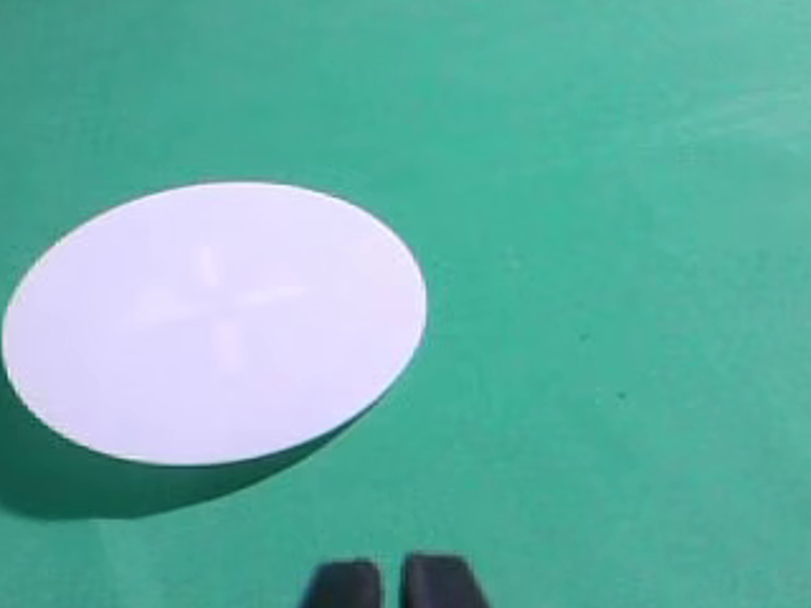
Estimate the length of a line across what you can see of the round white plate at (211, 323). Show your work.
Real span ≈ 11.8 cm
Edges: (3, 324), (424, 324)
Span in pixels = 424 - 3 = 421 px
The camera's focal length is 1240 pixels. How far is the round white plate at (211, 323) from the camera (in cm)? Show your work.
Distance from the camera = focal length * real span / span in pixels = 1240 * 11.8 / 421 = 34.8 cm
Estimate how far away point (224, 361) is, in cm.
33.1
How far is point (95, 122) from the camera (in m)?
0.455
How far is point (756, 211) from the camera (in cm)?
35.1
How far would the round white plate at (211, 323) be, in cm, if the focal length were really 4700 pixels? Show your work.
Distance from the camera = focal length * real span / span in pixels = 4700 * 11.8 / 421 = 131.7 cm
